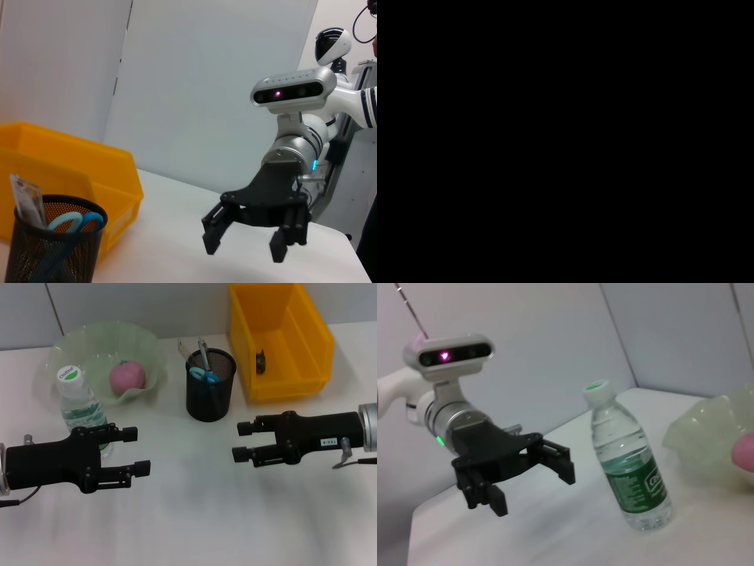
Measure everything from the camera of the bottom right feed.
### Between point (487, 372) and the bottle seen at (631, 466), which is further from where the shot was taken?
Point (487, 372), it's more distant.

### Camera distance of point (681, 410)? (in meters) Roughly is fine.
0.68m or so.

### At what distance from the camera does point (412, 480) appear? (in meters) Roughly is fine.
0.78m from the camera.

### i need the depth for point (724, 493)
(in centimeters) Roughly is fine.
Point (724, 493) sits about 42cm away.

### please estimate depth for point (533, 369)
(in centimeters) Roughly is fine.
Around 83cm.

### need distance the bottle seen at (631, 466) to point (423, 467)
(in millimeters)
Looks like 553mm.

